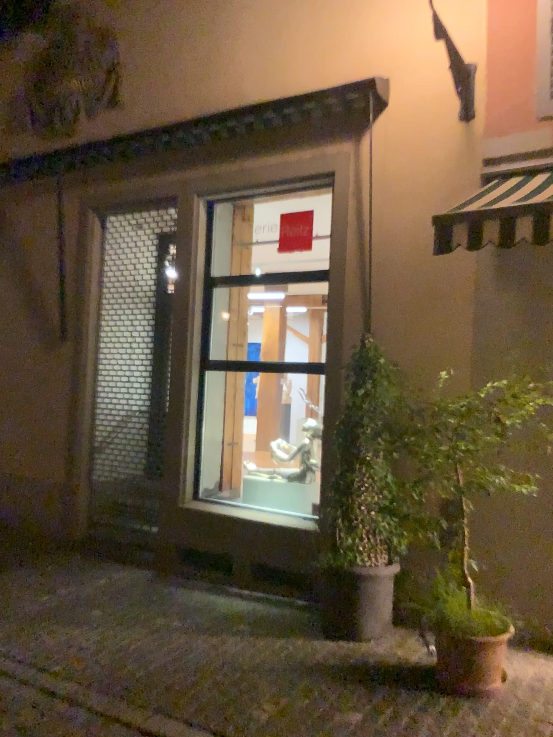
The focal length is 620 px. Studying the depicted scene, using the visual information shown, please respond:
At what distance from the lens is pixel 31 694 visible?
3.60m

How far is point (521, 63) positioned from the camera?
4.38 metres

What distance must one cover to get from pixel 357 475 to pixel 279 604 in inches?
51.6

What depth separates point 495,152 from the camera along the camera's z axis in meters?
4.69

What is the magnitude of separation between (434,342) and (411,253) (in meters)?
0.75

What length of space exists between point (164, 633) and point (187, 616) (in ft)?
1.11

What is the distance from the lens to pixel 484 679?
3518mm

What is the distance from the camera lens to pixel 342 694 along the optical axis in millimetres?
3586

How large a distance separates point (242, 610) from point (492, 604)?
187 cm

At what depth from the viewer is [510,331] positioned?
4.50 m

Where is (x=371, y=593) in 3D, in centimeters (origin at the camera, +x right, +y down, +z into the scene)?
(67, 162, 431)

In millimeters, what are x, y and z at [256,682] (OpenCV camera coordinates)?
(-114, 1929, 3713)

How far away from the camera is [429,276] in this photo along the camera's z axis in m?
4.84

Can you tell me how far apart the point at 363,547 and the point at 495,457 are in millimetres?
1247

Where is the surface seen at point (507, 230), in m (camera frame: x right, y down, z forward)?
(1.21, -0.68, 3.24)

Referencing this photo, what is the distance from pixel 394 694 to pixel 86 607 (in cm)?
262

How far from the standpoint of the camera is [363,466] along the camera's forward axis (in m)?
4.45

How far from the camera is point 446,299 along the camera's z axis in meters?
4.74
